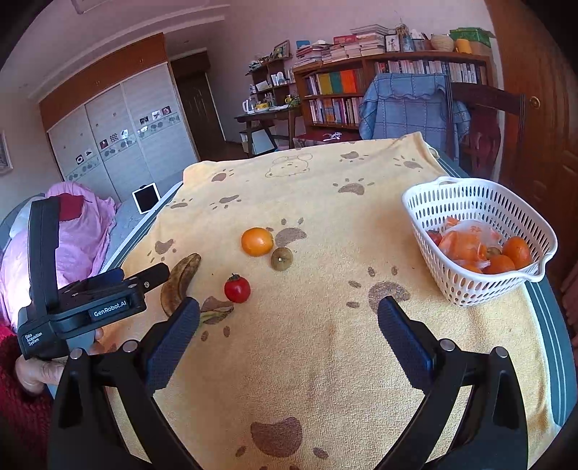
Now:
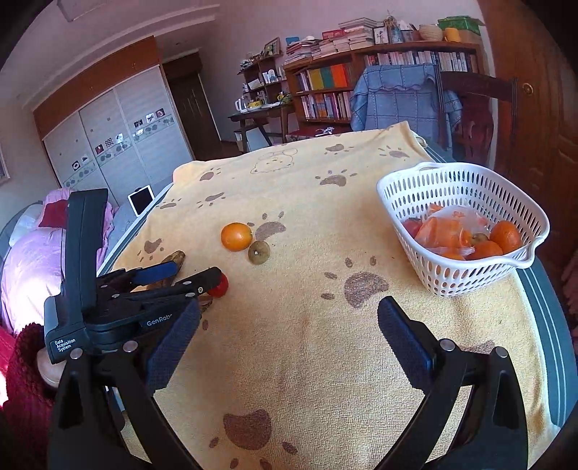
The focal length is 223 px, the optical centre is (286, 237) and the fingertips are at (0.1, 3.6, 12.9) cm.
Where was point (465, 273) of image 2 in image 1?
[485, 285]
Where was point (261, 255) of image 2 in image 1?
[285, 262]
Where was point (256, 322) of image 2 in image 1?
[281, 329]
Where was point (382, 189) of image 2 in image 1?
[406, 201]
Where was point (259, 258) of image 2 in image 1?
[283, 264]
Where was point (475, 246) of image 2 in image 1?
[491, 259]
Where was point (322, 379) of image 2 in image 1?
[351, 385]
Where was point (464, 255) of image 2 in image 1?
[481, 268]
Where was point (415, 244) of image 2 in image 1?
[442, 256]
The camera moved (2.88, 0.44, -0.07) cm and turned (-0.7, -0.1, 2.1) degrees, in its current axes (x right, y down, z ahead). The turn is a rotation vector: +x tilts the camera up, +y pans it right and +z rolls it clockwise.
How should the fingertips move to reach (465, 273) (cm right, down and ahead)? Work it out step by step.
In image 1: (485, 285)
Lens distortion: too large to triangulate
Depth: about 11.5 cm
Right of the camera: about 12.3 cm
Down from the camera: about 2.5 cm
Offset = (right, down, depth) - fingertips = (12.3, 2.5, 11.5) - (0.1, 3.6, 12.9) = (12.2, -1.1, -1.4) cm
Between the fingers? no
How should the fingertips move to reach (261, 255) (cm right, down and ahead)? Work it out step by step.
In image 1: (285, 262)
Lens distortion: small
With the camera's turn undone = (285, 262) rotated by (0.7, 0.1, -2.1) degrees = (286, 259)
Shift in x = 286 - 261 = 25 px
Pixels from centre = 286 - 286 = 0 px
Depth = (focal length * move right - pixels from centre * move ahead) / shift = (223 * 2.88 - 0 * (-0.07)) / 25 = (642.24 - 0) / 25 = 642.24 / 25 = 25.7 cm
Right of the camera = (x - centre x) * depth / focal length = (261 - 286) * 25.7 / 223 = -2.9 cm
Down from the camera = (y - centre y) * depth / focal length = (255 - 237) * 25.7 / 223 = 2.1 cm
Offset = (right, down, depth) - fingertips = (-2.9, 2.1, 25.7) - (0.1, 3.6, 12.9) = (-3.0, -1.5, 12.8) cm
Between the fingers? no
